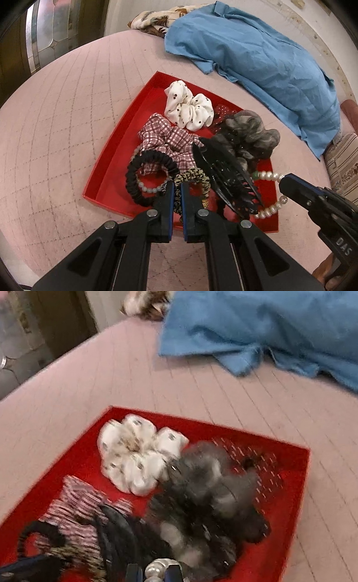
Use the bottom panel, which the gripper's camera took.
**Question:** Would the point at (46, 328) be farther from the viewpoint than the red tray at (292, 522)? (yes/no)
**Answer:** yes

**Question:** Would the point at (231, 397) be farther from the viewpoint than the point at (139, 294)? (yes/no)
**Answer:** no

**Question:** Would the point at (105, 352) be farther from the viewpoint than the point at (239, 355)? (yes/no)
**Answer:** yes

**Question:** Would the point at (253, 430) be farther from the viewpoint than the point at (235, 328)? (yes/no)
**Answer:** no

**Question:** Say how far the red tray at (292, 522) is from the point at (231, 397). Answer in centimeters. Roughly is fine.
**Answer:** 23 cm

